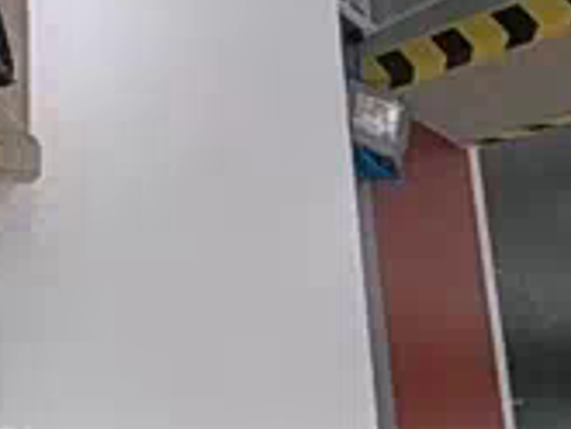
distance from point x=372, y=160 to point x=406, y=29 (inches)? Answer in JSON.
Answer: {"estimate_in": 16.7}
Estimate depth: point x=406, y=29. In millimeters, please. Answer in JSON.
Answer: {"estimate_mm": 2275}
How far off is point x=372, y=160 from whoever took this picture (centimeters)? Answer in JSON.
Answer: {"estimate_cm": 218.4}
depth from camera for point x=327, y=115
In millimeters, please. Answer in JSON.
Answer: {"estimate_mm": 485}
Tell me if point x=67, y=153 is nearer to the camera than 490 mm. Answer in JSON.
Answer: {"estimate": true}
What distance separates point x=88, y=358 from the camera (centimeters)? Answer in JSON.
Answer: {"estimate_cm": 29.5}
